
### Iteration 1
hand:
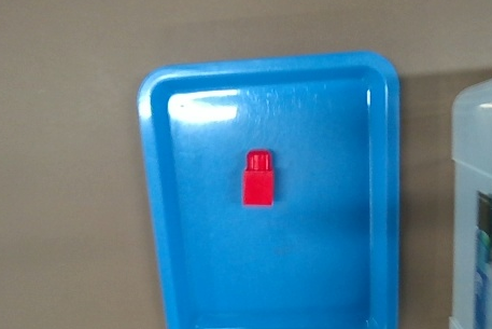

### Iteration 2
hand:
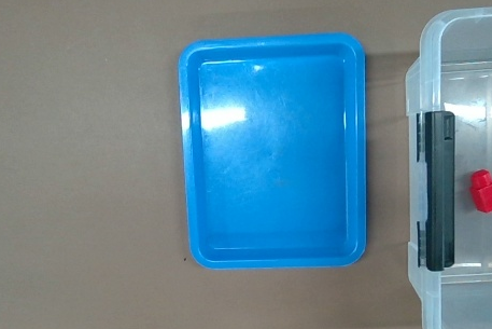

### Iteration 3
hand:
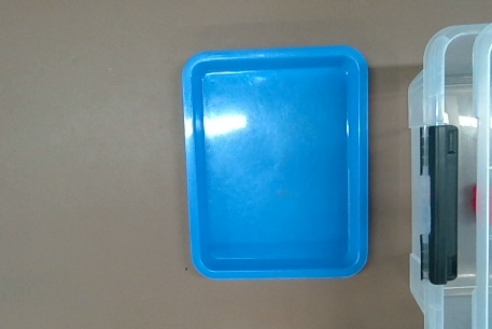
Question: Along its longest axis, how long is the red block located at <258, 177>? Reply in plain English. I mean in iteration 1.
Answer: Judging from the image, the red block located at <258, 177> is about 60 mm long.

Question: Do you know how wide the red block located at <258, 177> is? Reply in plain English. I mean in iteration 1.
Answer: A gripper closing on the red block located at <258, 177> needs an opening of about 33 mm.

